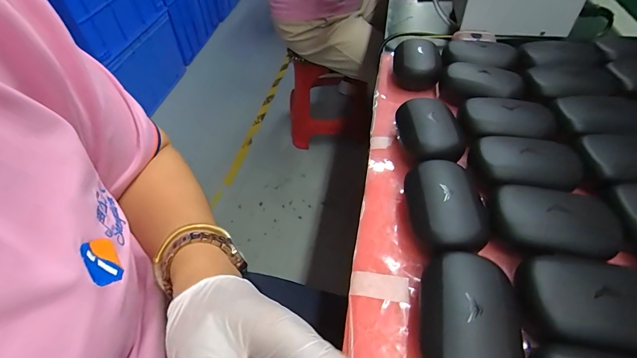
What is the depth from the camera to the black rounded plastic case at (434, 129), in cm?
32.4
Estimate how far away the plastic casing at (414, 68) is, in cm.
42.3
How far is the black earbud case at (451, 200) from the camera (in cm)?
26.9
